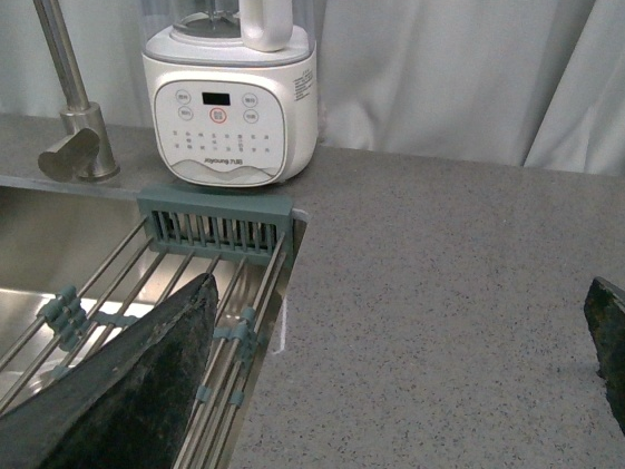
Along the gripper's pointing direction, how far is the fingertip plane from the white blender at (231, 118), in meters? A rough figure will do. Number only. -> 0.40
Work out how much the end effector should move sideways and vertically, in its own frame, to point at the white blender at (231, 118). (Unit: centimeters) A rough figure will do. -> left: 15 and down: 9
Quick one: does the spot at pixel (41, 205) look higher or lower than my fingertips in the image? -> higher
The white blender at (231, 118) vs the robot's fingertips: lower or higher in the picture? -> higher
